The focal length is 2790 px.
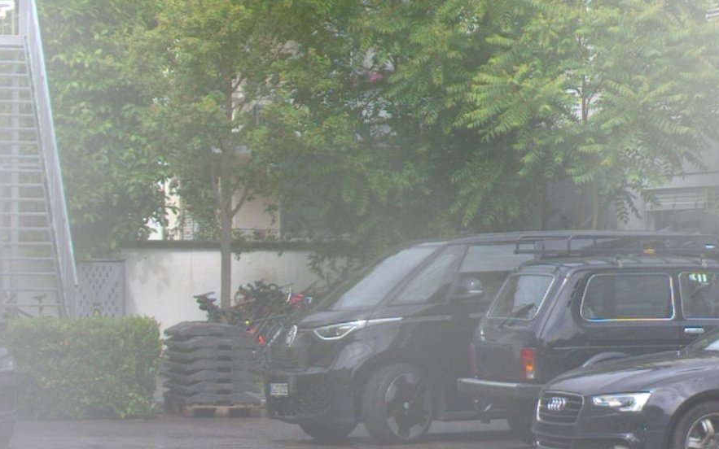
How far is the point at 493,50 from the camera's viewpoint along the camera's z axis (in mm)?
37625

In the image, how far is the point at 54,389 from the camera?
2821 cm

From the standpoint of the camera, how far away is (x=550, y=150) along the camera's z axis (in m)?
37.6

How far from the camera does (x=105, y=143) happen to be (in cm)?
4066

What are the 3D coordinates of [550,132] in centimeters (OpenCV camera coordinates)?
(243, -116, 3552)

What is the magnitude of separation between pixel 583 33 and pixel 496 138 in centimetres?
238

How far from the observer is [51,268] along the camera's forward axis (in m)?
41.6

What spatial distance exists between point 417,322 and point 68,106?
1278 cm

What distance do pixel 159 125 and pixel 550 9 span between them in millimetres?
7507

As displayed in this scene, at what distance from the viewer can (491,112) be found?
37.1 m

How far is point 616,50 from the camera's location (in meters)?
36.6

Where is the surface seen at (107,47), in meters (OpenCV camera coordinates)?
(-3.72, -2.60, 41.51)

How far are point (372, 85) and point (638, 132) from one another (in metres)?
5.89

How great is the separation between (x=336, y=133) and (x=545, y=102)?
10.4ft

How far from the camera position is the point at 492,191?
37.6m

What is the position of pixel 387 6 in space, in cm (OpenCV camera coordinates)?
(38, -299, 3842)

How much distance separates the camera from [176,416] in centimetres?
2883
